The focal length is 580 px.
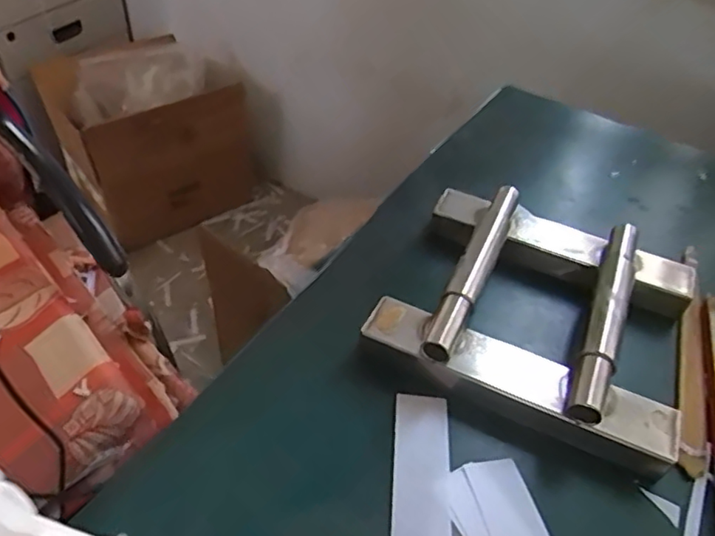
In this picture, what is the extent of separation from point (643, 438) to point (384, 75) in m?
1.44

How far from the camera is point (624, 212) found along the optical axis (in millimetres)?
535

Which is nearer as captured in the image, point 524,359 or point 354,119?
point 524,359

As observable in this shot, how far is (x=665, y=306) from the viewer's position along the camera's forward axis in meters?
0.44

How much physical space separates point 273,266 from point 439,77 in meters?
0.88

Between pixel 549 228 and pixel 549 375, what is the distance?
150 millimetres

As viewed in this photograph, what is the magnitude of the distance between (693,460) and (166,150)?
1200 mm

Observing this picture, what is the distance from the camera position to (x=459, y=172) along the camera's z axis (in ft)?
1.76

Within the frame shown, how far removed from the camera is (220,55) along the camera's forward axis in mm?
1518

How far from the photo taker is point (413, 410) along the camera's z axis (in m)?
0.37

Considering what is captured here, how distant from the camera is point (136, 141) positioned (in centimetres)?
125.2

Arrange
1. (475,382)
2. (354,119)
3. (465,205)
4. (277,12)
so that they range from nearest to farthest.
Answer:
(475,382), (465,205), (277,12), (354,119)

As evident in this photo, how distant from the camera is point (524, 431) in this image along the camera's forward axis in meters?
0.37

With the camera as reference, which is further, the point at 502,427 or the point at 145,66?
the point at 145,66

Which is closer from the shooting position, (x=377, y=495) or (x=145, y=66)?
(x=377, y=495)

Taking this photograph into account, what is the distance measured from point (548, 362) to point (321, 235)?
2.312 ft

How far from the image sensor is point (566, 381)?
1.200 feet

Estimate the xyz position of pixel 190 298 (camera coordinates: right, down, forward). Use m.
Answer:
(-0.385, 0.071, 1.336)

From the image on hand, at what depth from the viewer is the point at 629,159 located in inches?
22.93

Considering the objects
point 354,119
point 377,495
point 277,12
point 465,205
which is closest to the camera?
point 377,495

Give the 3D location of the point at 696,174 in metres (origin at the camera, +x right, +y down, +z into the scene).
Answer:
(0.334, -0.092, 0.583)

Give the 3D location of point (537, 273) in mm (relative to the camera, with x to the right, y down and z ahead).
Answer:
(143, 4, 468)

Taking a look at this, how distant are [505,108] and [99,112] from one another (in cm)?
103.2
